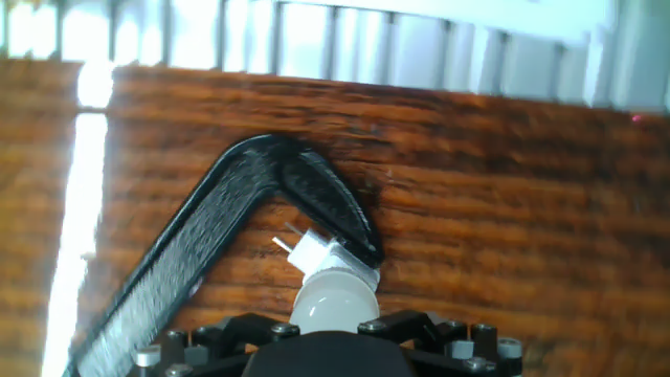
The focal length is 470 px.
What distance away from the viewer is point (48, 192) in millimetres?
361

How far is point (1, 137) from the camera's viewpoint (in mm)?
357

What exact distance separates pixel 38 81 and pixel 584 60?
39.2cm

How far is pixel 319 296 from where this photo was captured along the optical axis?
0.234m

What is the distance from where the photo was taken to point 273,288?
36.2 cm

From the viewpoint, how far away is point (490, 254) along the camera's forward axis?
350mm

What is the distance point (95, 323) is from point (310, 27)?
28.0cm

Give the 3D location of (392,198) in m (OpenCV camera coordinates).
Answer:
(0.040, 0.010, 0.348)

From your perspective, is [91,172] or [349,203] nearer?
[349,203]

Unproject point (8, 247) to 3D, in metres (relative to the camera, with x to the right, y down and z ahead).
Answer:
(-0.256, 0.049, 0.369)

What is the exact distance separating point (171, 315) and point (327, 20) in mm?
246

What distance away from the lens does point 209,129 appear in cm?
34.8

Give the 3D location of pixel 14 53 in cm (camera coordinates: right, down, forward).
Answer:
(-23.8, -9.6, 34.8)

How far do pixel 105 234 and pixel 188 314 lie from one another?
8.9 centimetres

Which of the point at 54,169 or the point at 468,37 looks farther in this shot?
the point at 54,169

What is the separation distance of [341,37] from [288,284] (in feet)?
0.613

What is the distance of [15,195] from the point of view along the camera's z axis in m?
0.363

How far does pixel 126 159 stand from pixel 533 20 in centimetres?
30.8

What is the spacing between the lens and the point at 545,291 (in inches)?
13.81

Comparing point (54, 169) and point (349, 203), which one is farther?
point (54, 169)

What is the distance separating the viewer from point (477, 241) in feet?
1.144
